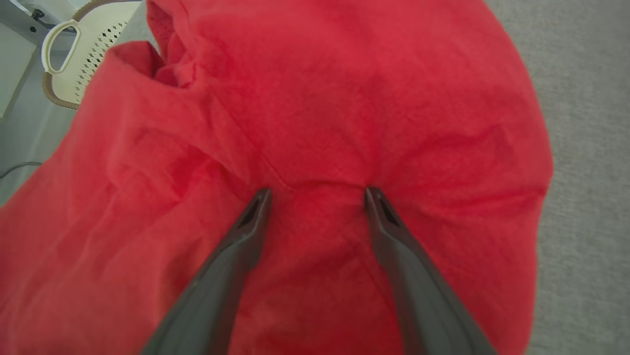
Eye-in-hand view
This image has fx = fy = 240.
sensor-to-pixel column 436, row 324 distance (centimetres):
5.5
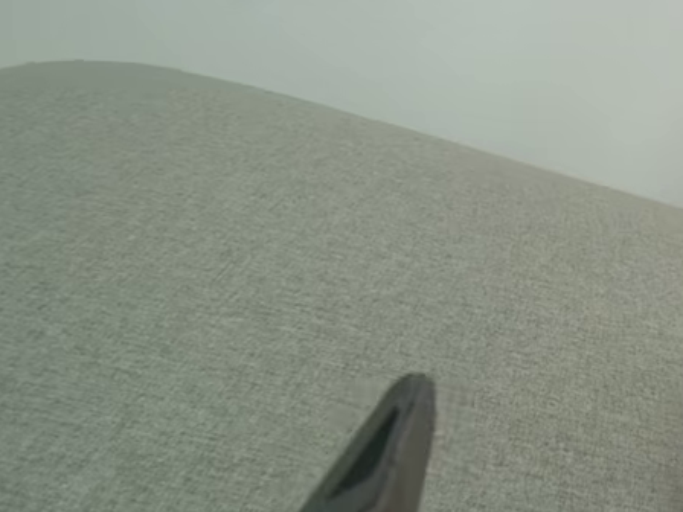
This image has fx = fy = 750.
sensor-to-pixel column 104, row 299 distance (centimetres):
26.2
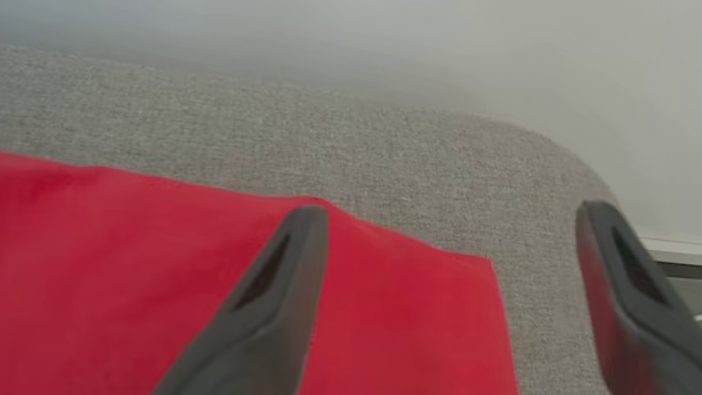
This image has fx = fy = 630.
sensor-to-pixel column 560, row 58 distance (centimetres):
46.9
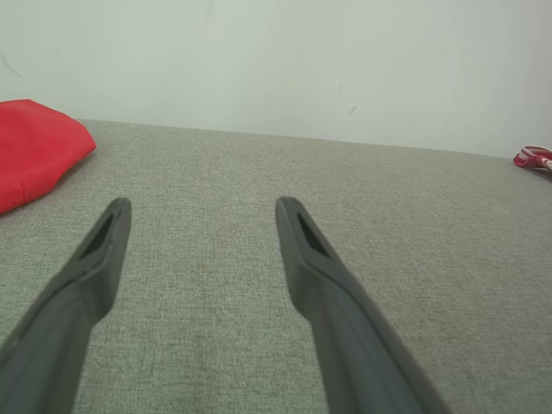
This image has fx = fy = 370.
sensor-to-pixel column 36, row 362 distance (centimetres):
5.5
